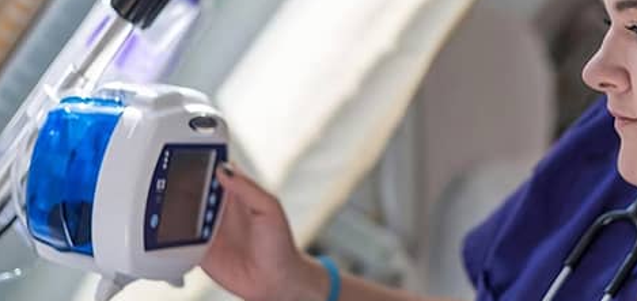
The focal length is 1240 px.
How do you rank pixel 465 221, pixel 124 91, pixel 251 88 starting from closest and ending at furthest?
pixel 124 91 < pixel 251 88 < pixel 465 221

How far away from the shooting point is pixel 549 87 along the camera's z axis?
7.29ft

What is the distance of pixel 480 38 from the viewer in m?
2.14

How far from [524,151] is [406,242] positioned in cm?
27

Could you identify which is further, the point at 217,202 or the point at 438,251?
the point at 438,251

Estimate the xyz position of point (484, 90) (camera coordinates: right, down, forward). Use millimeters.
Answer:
(289, -105, 2149)

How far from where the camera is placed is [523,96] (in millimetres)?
2173

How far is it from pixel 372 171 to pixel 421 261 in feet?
0.58

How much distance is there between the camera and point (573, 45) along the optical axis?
8.12ft

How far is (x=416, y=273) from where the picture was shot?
6.89 feet

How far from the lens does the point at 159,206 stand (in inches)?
39.4

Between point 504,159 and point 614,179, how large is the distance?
0.85 meters

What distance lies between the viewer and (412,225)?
2097 mm

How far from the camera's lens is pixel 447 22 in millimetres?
1285

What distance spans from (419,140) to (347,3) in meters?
0.87

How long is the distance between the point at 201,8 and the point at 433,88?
41.0 inches

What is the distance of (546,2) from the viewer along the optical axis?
2280 mm

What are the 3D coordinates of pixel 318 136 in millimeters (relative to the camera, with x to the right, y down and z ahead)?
(0, -15, 1272)

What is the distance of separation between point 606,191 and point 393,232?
809mm

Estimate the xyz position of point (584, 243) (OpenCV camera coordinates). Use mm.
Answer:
(269, 95, 1242)

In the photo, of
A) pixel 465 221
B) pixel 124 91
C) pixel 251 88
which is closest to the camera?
pixel 124 91

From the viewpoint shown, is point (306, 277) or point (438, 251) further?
point (438, 251)

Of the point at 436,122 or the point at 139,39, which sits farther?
the point at 436,122
